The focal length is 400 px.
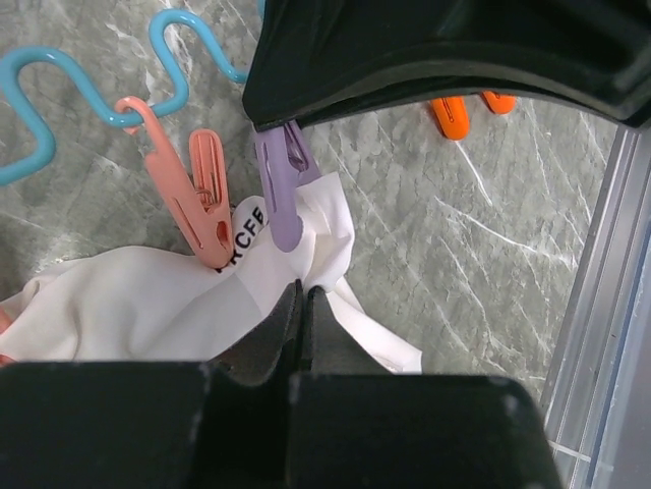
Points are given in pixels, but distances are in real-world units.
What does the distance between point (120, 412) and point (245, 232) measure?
15.0 cm

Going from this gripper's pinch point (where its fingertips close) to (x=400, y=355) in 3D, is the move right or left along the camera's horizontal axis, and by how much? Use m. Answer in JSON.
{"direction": "right", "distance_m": 0.046}

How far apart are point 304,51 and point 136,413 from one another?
0.11 meters

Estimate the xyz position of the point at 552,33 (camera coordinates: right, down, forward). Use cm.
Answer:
(4.1, -3.8, 7.0)

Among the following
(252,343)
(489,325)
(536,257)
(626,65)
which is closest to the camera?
(626,65)

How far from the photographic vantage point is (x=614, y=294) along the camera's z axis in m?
0.33

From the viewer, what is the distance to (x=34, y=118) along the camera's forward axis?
15.6 centimetres

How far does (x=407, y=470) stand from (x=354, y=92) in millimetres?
105

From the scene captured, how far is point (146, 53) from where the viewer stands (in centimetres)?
17.6

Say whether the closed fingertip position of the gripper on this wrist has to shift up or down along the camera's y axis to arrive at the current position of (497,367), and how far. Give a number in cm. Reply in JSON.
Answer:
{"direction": "down", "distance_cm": 6.3}

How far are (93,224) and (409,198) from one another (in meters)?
0.17

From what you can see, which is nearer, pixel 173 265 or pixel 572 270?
pixel 173 265

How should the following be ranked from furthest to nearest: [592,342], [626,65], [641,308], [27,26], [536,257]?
[641,308], [592,342], [536,257], [27,26], [626,65]

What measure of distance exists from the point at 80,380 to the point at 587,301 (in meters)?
0.36

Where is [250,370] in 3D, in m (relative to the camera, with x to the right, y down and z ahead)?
(-0.014, 0.023, 0.073)

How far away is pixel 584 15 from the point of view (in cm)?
6.3

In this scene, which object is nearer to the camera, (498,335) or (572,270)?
(498,335)

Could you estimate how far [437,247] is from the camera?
24.5 cm

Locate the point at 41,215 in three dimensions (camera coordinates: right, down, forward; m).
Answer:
(-0.113, -0.013, 0.157)

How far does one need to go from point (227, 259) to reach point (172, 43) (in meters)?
0.10

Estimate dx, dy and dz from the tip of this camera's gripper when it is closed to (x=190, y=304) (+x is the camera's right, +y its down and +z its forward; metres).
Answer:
(-0.054, 0.008, 0.028)

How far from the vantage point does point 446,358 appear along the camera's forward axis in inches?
9.68

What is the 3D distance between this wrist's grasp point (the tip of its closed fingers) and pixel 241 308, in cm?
4.7

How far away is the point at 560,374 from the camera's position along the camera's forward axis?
0.963ft

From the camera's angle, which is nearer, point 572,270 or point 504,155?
point 504,155

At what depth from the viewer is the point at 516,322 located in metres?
0.27

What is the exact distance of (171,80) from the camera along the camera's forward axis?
0.589 ft
